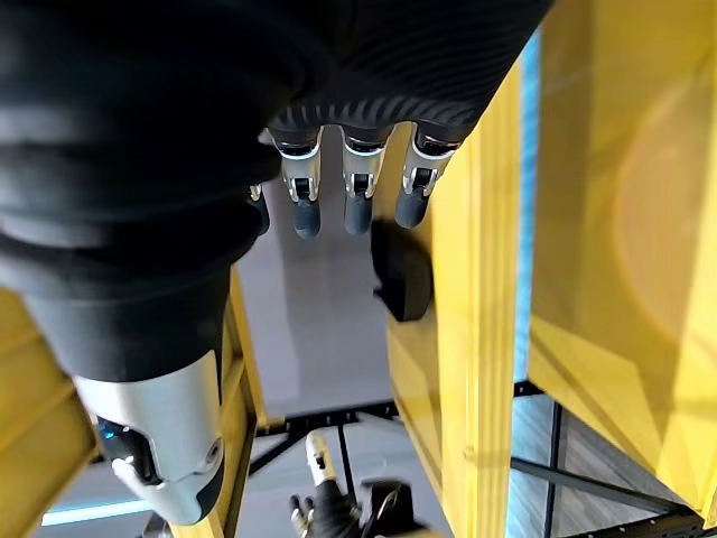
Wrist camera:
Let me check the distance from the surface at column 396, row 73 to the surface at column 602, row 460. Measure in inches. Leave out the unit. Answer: 44.8
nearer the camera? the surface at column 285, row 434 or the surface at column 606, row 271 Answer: surface at column 606, row 271
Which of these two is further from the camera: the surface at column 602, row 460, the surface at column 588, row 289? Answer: surface at column 602, row 460
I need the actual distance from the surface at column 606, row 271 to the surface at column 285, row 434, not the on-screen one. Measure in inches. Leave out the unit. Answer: 27.0
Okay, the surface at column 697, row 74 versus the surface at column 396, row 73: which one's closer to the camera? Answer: surface at column 396, row 73
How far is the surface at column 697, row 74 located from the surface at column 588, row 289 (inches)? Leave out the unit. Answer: 13.3
